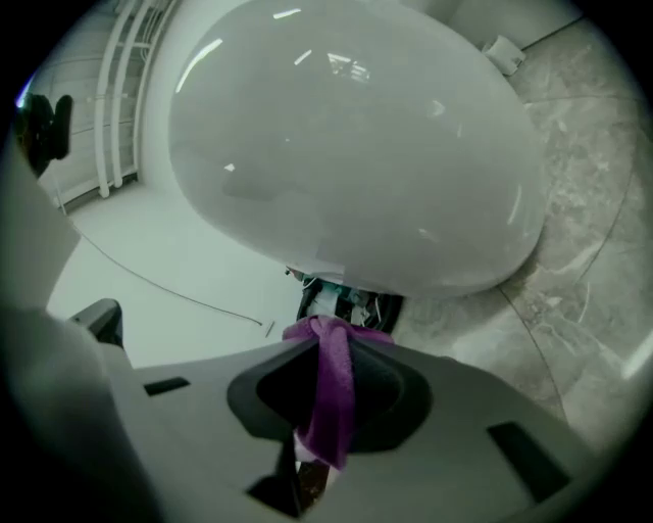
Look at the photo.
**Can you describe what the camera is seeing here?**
A fisheye view looks past a pale gripper holding a purple cloth toward a large, glossy white rounded object. Grey marble-patterned flooring is on the right, and a white wall with white rails is on the left. Part of a dark-rimmed container with assorted items in it shows behind the cloth.

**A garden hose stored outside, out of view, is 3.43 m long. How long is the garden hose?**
3.43 m

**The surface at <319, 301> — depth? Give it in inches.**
26.8 inches

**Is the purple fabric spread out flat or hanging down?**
Hanging down, bunched up

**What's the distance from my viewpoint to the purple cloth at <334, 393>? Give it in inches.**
3.2 inches

